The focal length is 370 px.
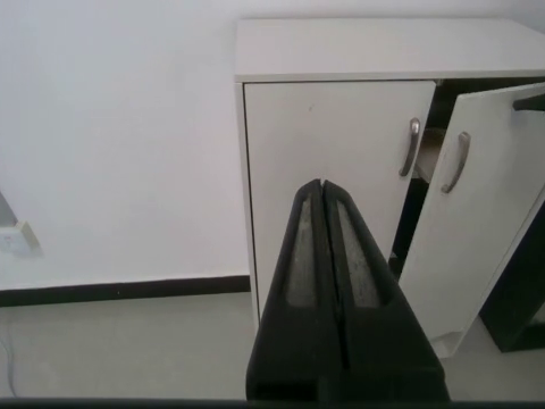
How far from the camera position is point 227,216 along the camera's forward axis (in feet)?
3.097

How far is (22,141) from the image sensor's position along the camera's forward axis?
77.8cm

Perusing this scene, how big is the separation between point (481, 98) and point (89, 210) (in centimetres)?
84.6

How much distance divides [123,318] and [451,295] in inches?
34.23

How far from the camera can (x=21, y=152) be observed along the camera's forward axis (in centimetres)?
79.4

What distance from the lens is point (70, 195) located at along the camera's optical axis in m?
0.870

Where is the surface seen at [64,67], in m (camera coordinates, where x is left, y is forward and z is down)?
(0.380, 0.694, -0.250)

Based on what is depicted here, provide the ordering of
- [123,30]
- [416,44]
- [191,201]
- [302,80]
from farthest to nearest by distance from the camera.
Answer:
[191,201], [123,30], [416,44], [302,80]

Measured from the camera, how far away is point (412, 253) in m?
0.651

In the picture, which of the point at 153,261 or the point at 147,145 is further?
the point at 153,261

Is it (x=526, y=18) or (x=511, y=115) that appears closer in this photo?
(x=511, y=115)

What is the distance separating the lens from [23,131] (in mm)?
765

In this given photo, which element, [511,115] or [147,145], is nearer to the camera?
[511,115]

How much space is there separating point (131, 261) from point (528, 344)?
1.114 m

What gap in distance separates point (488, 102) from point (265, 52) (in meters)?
0.306

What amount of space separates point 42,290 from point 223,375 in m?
0.564

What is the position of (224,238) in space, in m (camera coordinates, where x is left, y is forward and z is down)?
(0.128, 0.990, 0.090)

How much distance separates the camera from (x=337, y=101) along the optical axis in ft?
1.508

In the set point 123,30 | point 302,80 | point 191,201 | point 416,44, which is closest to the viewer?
point 302,80

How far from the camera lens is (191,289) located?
1.098m

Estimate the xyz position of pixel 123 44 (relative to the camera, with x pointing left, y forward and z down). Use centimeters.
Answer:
(26.8, 67.7, -28.6)

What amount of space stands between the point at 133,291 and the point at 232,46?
0.747 m

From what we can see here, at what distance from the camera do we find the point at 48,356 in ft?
3.263
